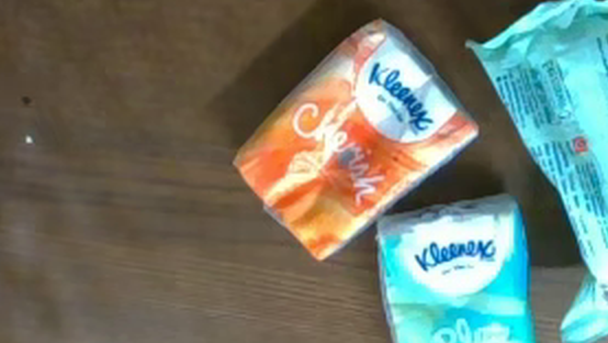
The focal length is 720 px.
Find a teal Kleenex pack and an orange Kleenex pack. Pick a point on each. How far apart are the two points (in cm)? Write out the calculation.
Teal Kleenex pack: at (453, 249), depth ≈ 25.1 cm
Orange Kleenex pack: at (369, 124), depth ≈ 25.1 cm
Gap across the image ≈ 5.3 cm
Depth gap = 25.1 - 25.1 = 0.0 cm
Total distance = √(gap across the image² + depth gap²) = √(5.3² + 0.0²) = 5.3 cm
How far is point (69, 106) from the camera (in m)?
0.28
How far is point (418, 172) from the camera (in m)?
0.25
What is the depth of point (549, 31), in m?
0.22
